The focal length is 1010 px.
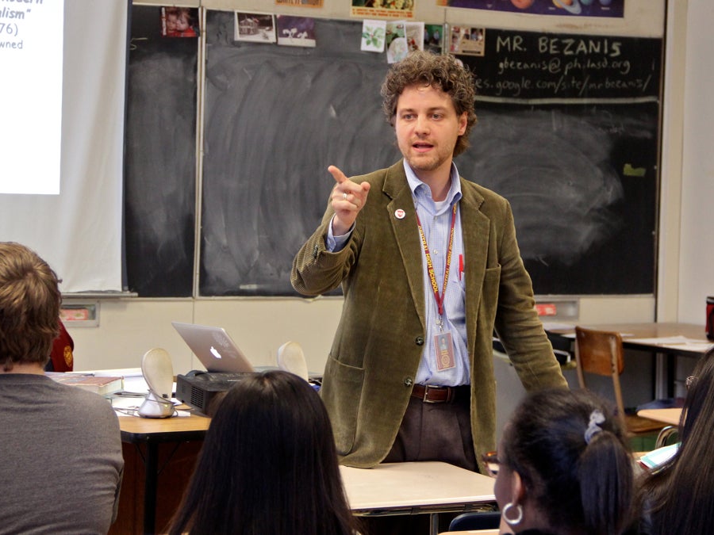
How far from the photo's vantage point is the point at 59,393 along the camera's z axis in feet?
5.87

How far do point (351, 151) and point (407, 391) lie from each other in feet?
9.56

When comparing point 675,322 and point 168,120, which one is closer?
point 168,120

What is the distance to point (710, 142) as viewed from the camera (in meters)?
5.89

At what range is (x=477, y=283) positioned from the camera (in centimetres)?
259

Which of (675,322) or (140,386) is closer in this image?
(140,386)

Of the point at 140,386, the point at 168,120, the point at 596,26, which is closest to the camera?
the point at 140,386

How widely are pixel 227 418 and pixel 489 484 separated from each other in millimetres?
1142

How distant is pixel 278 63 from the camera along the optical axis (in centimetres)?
508

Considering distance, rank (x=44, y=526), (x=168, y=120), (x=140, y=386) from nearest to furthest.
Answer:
(x=44, y=526)
(x=140, y=386)
(x=168, y=120)

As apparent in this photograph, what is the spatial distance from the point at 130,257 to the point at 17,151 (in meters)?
0.72

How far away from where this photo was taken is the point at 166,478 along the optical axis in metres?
3.32

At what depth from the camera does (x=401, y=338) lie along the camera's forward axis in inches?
98.8

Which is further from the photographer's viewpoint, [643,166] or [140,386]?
[643,166]

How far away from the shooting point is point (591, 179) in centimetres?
582

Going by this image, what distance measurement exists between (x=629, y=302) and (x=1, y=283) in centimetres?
478

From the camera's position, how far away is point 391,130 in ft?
17.6

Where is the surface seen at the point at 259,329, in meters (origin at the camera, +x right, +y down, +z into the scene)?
(-0.50, 0.32, 5.15)

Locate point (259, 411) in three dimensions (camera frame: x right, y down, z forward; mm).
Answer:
(-138, 205, 1431)

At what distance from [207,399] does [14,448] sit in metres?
1.20

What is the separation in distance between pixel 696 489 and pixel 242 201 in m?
3.57

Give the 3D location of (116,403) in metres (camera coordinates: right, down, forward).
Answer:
(-0.75, 0.42, 3.14)

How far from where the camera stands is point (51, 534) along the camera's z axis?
1703 millimetres
